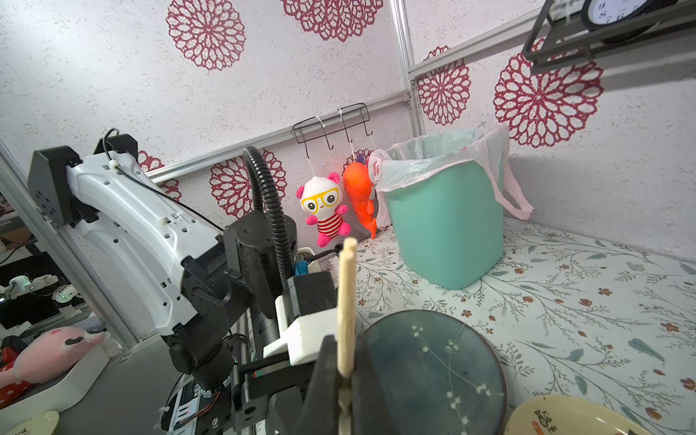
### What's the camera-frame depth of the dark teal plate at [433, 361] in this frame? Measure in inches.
14.5 in

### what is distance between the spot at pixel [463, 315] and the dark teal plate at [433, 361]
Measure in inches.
4.2 in

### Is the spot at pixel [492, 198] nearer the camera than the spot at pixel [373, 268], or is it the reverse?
the spot at pixel [492, 198]

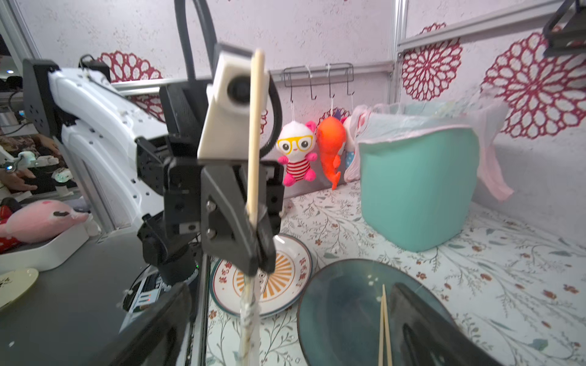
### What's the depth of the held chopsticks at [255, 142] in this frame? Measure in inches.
4.8 in

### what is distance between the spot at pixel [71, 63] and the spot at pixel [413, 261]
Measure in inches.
35.3 in

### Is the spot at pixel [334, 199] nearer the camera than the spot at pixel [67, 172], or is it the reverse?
the spot at pixel [334, 199]

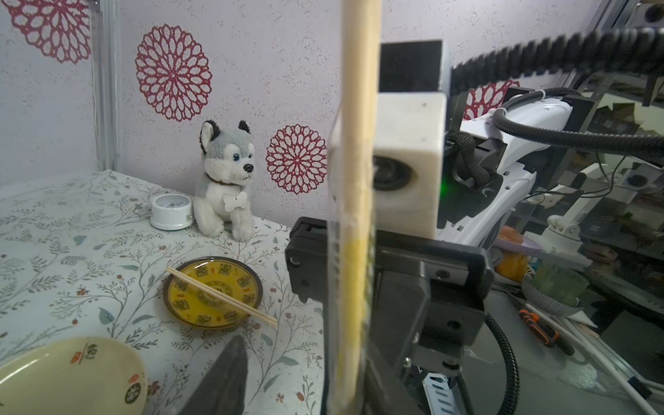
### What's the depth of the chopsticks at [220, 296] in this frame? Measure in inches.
15.0 in

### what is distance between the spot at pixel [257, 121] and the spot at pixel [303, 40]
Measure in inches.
8.3 in

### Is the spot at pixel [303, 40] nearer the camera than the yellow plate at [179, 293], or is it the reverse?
the yellow plate at [179, 293]

